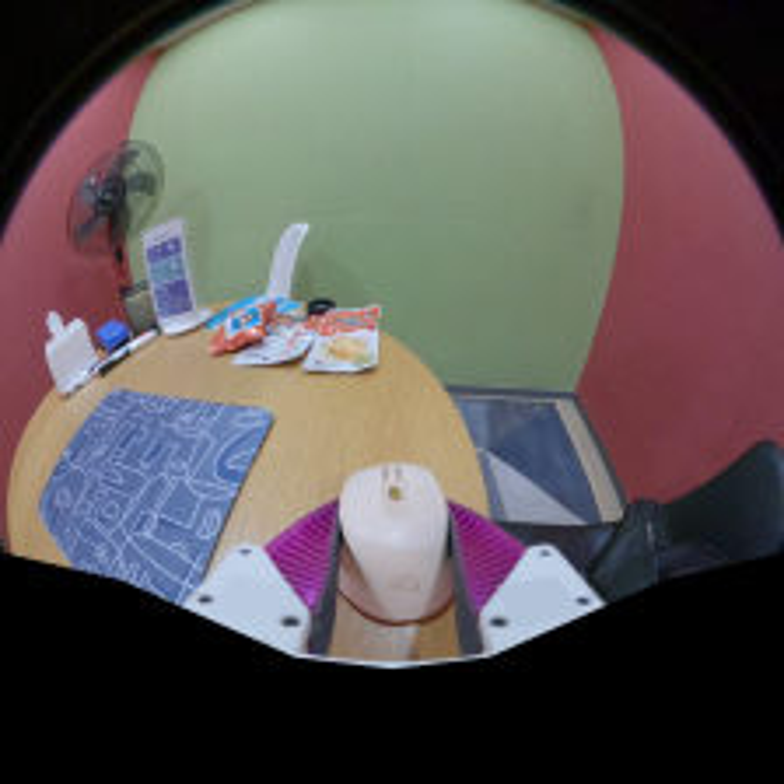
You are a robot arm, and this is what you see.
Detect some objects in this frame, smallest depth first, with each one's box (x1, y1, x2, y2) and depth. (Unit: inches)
1. white sign stand: [144, 217, 214, 336]; 14.4 in
2. orange blue snack bag: [210, 301, 276, 354]; 14.8 in
3. white chair: [266, 224, 308, 298]; 32.4 in

